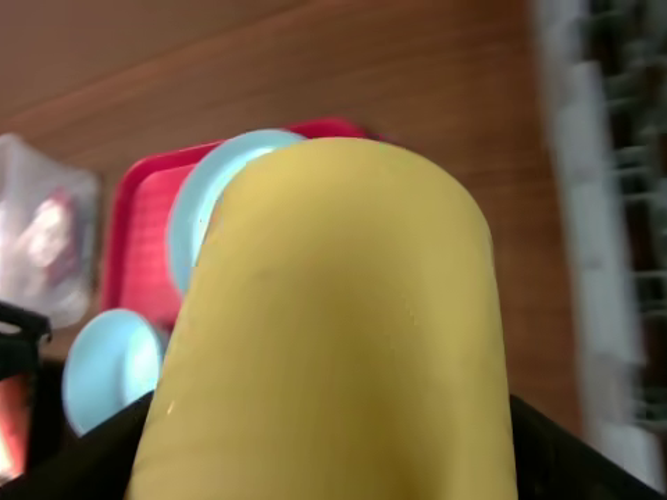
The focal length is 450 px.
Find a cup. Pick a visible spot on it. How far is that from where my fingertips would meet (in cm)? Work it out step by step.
Where the fingertips would meet: at (329, 414), depth ≈ 9.5 cm
Cup: at (335, 306), depth ≈ 6.9 cm
Ahead = object depth - fingertip depth = 6.9 - 9.5 = -2.6 cm
Right of the fingertips ≈ 0.1 cm
Down from the fingertips ≈ -2.6 cm
Total distance = sqrt(ahead^2 + right^2 + down^2) = sqrt((-2.6)^2 + 0.1^2 + (-2.6)^2) = 3.7 cm
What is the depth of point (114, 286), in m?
0.478
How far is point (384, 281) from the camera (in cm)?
7.1
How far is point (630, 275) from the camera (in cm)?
29.0
